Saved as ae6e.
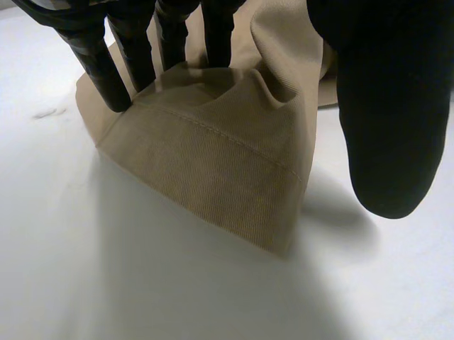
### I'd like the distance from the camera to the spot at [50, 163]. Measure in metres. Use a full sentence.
The spot at [50, 163] is at a depth of 0.174 m.

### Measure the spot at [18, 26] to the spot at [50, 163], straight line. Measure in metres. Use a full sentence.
Taking depth into account, the spot at [18, 26] and the spot at [50, 163] are 0.468 m apart.

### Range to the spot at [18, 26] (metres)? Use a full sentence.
The distance between the lens and the spot at [18, 26] is 0.481 m.

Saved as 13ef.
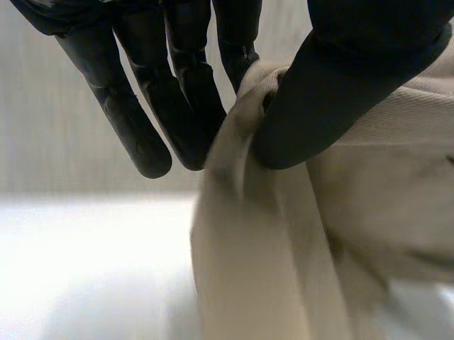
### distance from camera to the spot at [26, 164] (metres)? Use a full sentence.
Along the camera's viewing axis, the spot at [26, 164] is 0.572 m out.

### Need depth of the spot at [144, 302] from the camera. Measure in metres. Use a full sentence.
The camera is separated from the spot at [144, 302] by 0.374 m.

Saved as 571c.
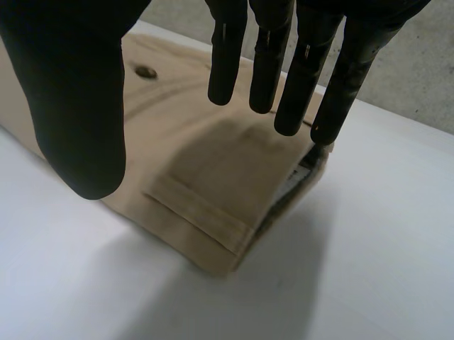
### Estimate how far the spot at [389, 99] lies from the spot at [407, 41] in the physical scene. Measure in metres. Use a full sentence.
The vector from the spot at [407, 41] to the spot at [389, 99] has a length of 0.107 m.

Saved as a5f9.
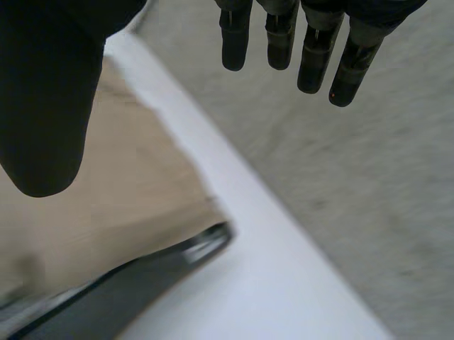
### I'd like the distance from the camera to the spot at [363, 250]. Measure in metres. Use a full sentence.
The camera sees the spot at [363, 250] at a depth of 0.565 m.

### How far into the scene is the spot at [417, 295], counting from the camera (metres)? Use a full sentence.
The camera depth at the spot at [417, 295] is 0.518 m.

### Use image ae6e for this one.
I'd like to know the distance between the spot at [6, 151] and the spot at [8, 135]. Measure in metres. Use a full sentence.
The spot at [8, 135] lies at a distance from the spot at [6, 151] of about 0.019 m.

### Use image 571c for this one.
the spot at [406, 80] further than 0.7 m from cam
nope

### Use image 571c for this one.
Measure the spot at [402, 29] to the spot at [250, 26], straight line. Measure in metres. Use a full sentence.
The distance of the spot at [402, 29] from the spot at [250, 26] is about 0.309 m.

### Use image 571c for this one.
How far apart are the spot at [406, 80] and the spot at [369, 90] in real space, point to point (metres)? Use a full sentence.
A straight line from the spot at [406, 80] to the spot at [369, 90] would be 0.067 m long.

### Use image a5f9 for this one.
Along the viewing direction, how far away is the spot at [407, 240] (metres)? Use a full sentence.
The distance between the camera and the spot at [407, 240] comes out to 0.525 m.

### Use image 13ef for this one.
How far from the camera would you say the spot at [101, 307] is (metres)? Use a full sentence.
The camera is separated from the spot at [101, 307] by 0.363 m.

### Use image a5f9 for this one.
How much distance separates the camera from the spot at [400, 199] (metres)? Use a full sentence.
Measured from the camera, the spot at [400, 199] is 0.530 m away.

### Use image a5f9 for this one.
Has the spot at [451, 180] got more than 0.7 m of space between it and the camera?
nope

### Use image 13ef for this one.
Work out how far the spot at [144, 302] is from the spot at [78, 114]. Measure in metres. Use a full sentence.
The Euclidean distance from the spot at [144, 302] to the spot at [78, 114] measures 0.411 m.

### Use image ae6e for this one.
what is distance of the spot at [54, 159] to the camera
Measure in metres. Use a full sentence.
The depth of the spot at [54, 159] is 0.176 m.

